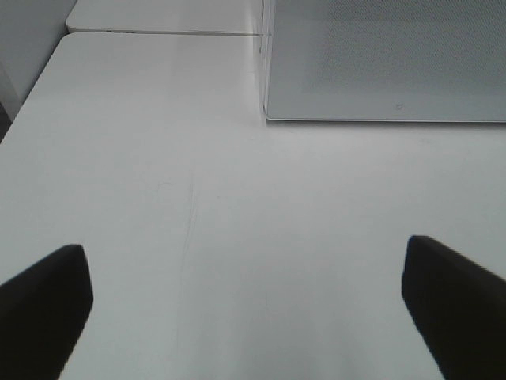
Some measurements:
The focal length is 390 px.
[request] Tell me the gap between the fingertips and the microwave near column 379, row 64. Measure in centimeters.
[reply] The gap is 40.4 centimetres.
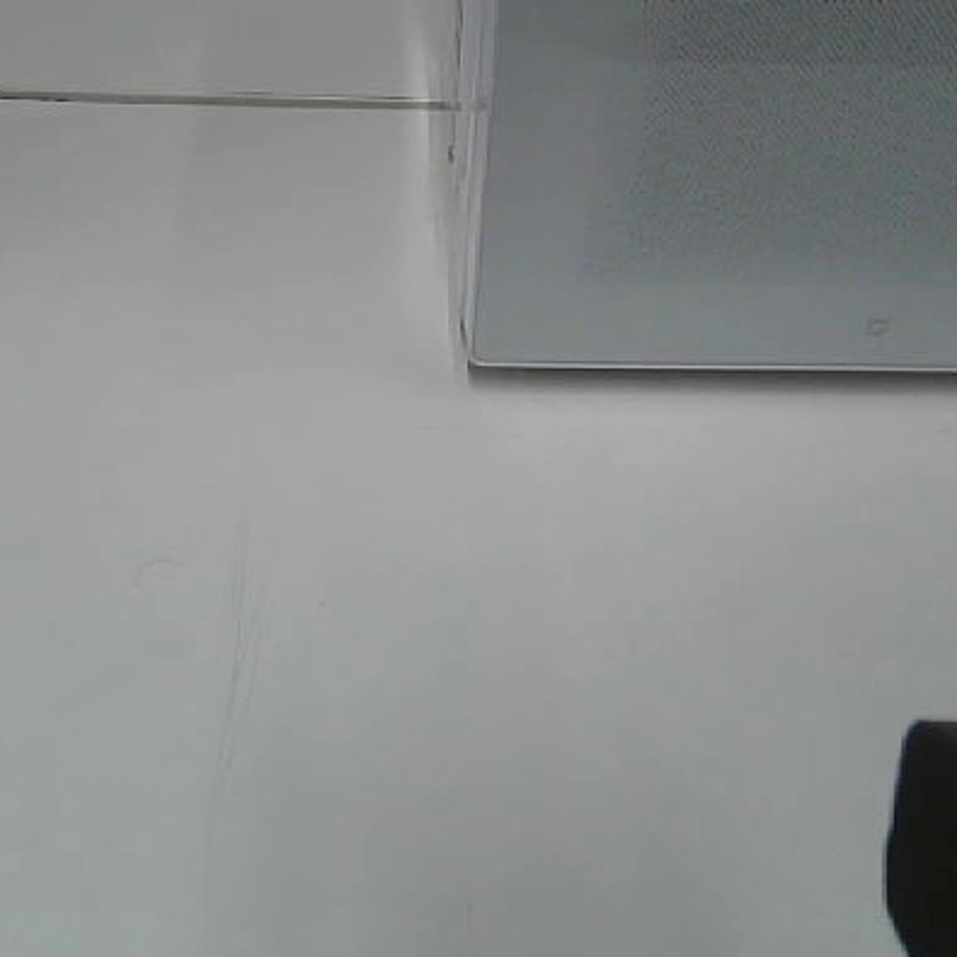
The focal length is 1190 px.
[request] Tell me the gap between the fingertips and the microwave near column 839, row 197. Measure in centimeters.
[reply] The gap is 40.8 centimetres.
